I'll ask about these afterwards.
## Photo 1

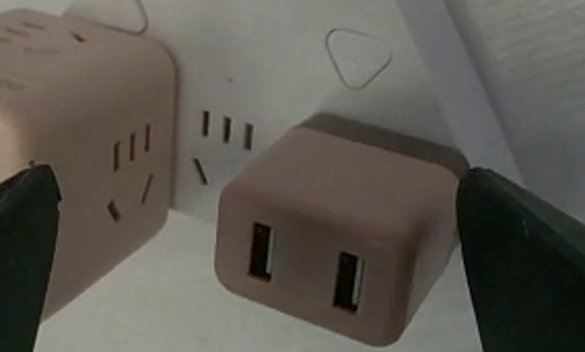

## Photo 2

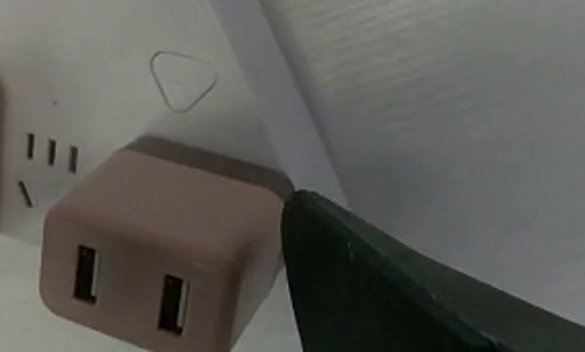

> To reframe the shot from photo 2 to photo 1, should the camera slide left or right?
Left
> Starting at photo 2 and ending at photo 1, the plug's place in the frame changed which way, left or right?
Right
